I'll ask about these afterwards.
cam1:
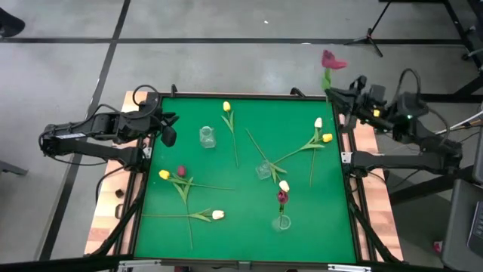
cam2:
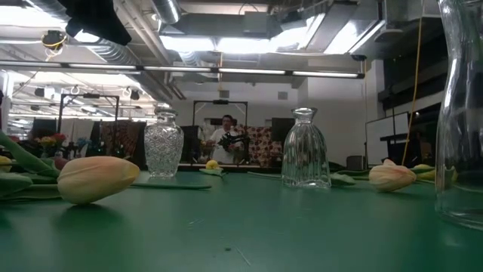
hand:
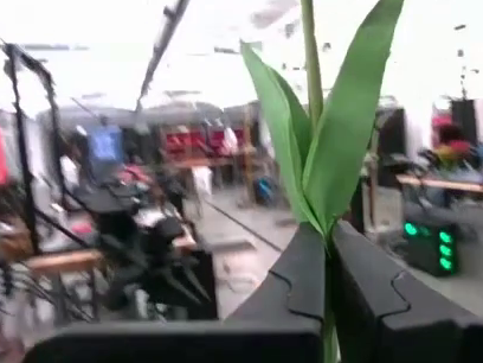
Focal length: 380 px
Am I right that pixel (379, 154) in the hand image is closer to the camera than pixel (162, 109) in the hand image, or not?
Yes.
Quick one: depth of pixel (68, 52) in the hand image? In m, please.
4.41
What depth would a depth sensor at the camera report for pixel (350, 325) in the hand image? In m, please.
0.07
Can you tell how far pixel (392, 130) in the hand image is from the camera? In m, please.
4.23
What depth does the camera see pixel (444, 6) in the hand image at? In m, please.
3.86
